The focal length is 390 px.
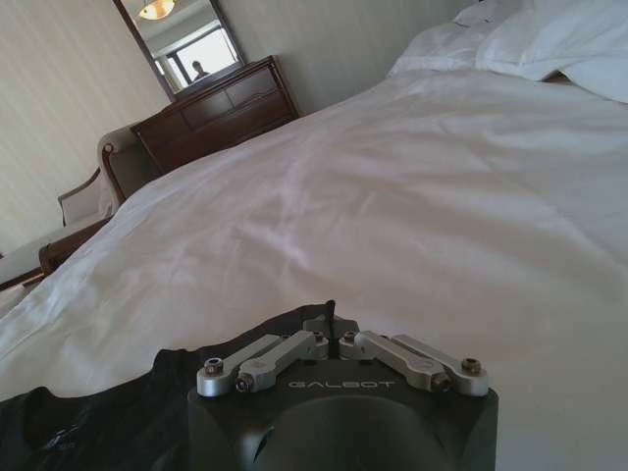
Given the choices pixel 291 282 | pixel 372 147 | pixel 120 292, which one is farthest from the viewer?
pixel 372 147

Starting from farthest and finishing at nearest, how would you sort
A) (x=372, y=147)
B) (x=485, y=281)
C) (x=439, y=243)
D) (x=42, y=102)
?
(x=42, y=102), (x=372, y=147), (x=439, y=243), (x=485, y=281)

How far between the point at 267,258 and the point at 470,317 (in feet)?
0.835

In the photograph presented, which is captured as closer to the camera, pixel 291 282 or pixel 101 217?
pixel 291 282

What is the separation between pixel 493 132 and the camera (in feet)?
1.579

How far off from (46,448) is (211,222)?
397 mm

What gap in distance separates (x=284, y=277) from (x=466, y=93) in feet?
1.578

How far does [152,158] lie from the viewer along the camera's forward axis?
2901 millimetres

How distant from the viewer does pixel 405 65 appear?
125.8cm

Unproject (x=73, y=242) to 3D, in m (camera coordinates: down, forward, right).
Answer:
(0.015, 1.548, -0.958)

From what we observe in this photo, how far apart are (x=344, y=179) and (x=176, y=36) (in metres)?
3.018

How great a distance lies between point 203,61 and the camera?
9.923 feet

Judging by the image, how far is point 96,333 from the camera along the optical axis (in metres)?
0.465

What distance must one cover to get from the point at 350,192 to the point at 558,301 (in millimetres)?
300

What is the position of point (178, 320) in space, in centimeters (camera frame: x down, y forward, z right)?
(8.8, 41.4, -14.2)

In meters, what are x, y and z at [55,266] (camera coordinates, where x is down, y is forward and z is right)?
(0.113, 1.570, -1.045)

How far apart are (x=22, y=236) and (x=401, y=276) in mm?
4427

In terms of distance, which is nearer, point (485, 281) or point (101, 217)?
point (485, 281)

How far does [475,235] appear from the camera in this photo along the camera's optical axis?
33.0 centimetres

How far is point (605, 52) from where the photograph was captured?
1.320ft

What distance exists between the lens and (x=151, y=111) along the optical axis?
10.555 ft

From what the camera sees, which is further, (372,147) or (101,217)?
(101,217)

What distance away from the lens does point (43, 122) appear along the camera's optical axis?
324.9 centimetres
